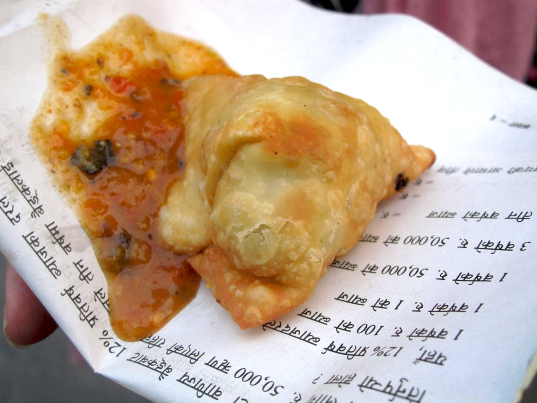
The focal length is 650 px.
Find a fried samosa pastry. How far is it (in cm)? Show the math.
Location: (277, 187)
Edge pixels: (200, 273), (355, 99)
Size in pixels = √((355 − 200)² + (273 − 99)²) = 233 px
Actual size ≈ 7.0 cm
Depth = focal length × actual size ÷ size in pixels = 650 × 7.0 ÷ 233 = 19.5 cm
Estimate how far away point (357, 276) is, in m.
0.204
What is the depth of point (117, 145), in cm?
22.0
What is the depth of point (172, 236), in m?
0.214
